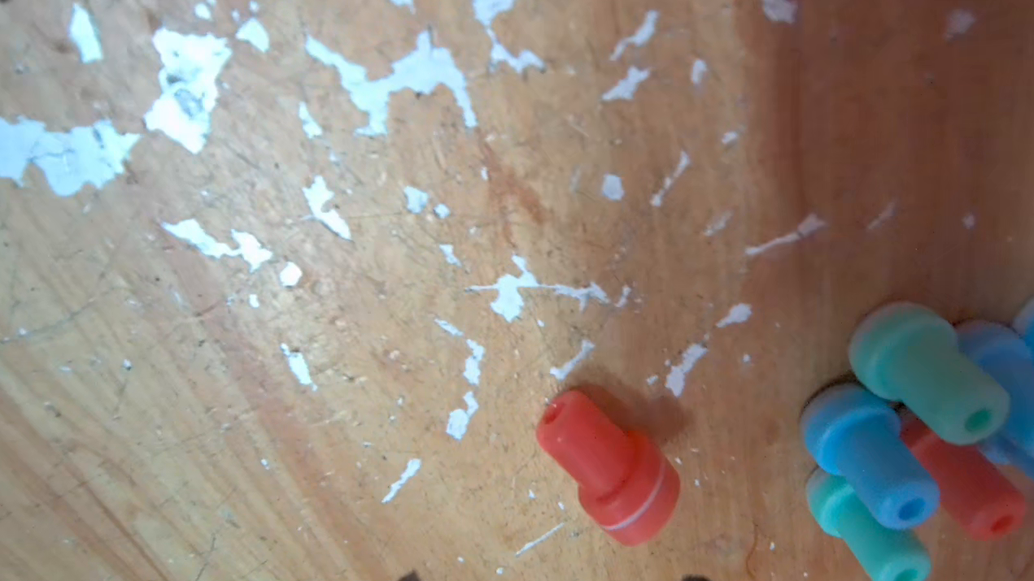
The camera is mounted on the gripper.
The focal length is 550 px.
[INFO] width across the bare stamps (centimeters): 2
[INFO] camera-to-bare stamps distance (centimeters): 14
